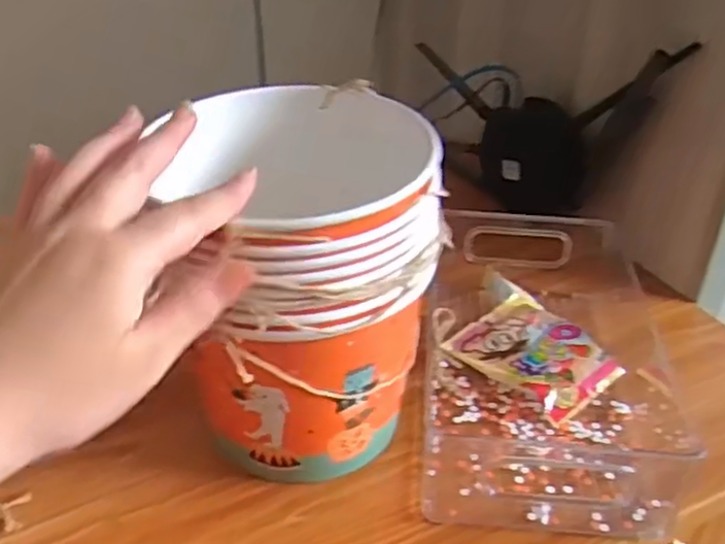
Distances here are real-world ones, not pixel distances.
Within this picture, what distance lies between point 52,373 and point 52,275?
0.131ft

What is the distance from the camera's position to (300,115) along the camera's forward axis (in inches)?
18.77

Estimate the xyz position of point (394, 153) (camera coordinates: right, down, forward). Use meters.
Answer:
(0.021, -0.078, 0.488)

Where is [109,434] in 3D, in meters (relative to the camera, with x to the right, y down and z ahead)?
(-0.167, 0.107, 0.494)

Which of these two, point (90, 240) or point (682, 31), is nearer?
point (90, 240)

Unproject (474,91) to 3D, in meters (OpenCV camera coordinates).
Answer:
(0.112, -0.180, 0.744)

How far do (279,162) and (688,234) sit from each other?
0.351m

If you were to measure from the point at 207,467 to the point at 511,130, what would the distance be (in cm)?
44.1

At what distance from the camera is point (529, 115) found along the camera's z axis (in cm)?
71.5

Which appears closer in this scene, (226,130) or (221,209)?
(221,209)

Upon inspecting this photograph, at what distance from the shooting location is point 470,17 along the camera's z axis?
0.817 metres

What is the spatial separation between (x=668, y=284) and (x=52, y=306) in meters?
0.533

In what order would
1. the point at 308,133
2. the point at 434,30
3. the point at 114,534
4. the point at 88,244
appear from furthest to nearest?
the point at 434,30 → the point at 308,133 → the point at 114,534 → the point at 88,244

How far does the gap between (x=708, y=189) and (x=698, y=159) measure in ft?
0.081

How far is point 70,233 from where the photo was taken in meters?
0.297

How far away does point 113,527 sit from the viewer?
438 millimetres

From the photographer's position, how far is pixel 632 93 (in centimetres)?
61.5

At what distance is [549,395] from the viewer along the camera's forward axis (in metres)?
0.510

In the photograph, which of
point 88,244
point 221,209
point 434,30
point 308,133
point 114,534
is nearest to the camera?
point 88,244

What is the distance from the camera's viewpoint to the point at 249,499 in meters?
0.458

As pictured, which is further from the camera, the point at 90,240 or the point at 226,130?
the point at 226,130

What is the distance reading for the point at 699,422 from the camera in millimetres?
520

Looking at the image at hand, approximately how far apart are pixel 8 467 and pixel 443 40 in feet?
2.347
